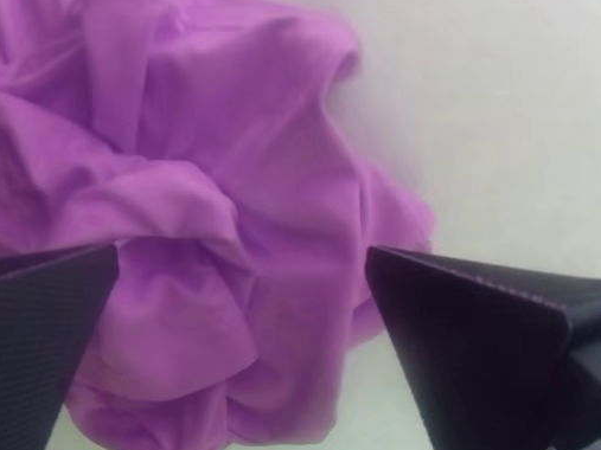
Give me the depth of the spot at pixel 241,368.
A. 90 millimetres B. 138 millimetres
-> B.
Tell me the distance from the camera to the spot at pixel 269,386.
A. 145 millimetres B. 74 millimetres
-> A.
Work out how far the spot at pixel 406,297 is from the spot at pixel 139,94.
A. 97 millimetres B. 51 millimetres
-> A.
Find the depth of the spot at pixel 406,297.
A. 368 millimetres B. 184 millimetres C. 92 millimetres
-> C.
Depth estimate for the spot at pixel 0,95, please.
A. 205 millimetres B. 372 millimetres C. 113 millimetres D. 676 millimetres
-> C.
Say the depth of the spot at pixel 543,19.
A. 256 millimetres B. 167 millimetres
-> B.
